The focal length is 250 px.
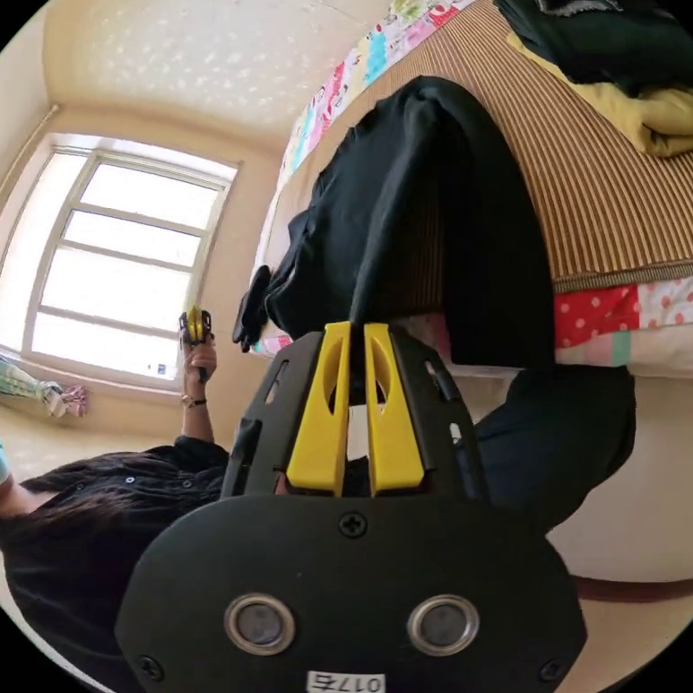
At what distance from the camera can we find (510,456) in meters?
0.173

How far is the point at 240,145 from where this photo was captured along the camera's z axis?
129.2cm

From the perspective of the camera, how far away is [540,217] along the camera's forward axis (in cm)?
15.6

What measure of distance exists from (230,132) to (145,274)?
1107 millimetres

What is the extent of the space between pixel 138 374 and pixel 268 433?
1.669 m

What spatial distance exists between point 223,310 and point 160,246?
64.7 cm

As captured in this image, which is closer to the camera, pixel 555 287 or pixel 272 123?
pixel 555 287

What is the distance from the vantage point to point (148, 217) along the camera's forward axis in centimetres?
119.4

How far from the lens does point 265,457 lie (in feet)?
0.213

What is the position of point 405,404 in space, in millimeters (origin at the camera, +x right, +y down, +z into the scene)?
(19, 19, 79)

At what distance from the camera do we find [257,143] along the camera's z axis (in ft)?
4.386

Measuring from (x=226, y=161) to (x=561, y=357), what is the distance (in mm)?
1912

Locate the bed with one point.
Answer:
(639,206)

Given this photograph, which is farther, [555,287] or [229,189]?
[229,189]

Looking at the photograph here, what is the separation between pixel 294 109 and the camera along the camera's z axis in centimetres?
106.0

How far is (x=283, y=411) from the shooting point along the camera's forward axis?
77 mm

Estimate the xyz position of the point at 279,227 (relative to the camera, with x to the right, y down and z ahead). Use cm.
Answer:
(-25.3, -44.0, 84.8)

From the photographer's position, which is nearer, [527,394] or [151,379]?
[527,394]
